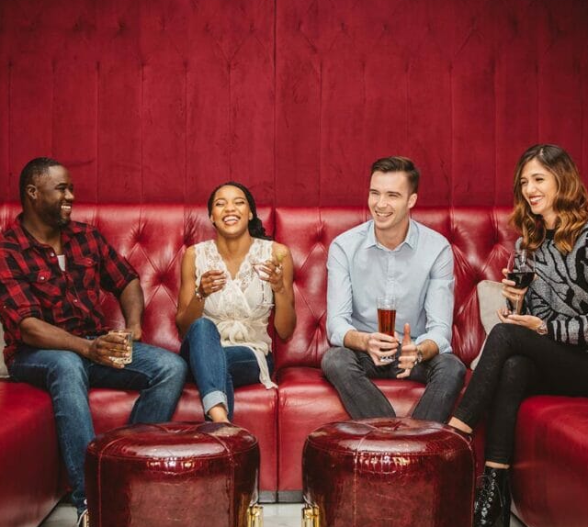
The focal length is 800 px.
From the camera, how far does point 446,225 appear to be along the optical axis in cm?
336

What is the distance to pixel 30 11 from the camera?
3634mm

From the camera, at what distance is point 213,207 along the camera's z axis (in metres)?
3.12

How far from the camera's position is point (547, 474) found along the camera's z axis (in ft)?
7.36

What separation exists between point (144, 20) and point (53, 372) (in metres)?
1.82

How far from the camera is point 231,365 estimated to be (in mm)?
2823

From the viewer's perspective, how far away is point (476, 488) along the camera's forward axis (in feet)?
8.38

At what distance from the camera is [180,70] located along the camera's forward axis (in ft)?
12.1

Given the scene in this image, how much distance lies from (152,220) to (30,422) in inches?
47.7

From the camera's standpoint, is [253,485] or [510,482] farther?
[510,482]

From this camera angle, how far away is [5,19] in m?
3.63

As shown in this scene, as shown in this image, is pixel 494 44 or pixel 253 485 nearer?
pixel 253 485

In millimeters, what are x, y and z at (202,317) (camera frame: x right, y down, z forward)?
(-332, 195, 2908)

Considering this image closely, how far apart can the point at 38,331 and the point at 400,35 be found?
2.12m

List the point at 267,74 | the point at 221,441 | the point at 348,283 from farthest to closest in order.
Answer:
the point at 267,74 > the point at 348,283 > the point at 221,441

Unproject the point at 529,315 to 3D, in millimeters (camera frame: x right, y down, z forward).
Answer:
(794, 175, 2719)

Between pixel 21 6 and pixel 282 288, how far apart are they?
1.84 m

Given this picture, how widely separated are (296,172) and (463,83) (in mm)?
876

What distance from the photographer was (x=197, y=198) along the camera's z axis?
12.2ft

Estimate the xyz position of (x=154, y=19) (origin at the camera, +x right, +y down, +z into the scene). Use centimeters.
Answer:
(-64, -111, 367)

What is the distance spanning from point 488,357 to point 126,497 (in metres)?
1.23

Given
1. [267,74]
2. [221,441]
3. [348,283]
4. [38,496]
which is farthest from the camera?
[267,74]

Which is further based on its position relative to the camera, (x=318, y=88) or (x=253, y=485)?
(x=318, y=88)
